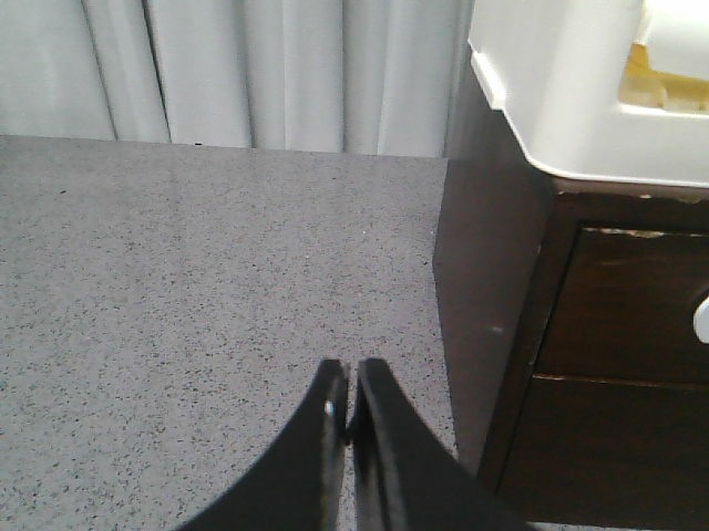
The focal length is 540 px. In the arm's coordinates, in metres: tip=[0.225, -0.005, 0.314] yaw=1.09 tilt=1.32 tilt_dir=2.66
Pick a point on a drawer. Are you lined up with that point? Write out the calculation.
Drawer: pixel (636, 284)
Where the gripper would land, going straight down: below the picture
Gap right in the picture ≈ 0.115 m
Gap up in the picture ≈ 0.095 m
Picture right, in the arm's axes = (cos(yaw), sin(yaw)) = (cos(1.09), sin(1.09)) = (0.462, 0.887)
Picture up, in the arm's axes = (-sin(yaw), cos(yaw)) = (-0.887, 0.462)
Move = gap right × picture right + gap up × picture up = 0.115 × (0.462, 0.887) + 0.095 × (-0.887, 0.462) = (-0.031, 0.146) m
Goal = tip + move = (0.225, -0.005) + (-0.031, 0.146) = (0.194, 0.141) m
Distance to move = √((-0.031)² + 0.146²) = 0.149 m
Lined up (within 0.02 m)? 0.149 ≥ 0.02, so no
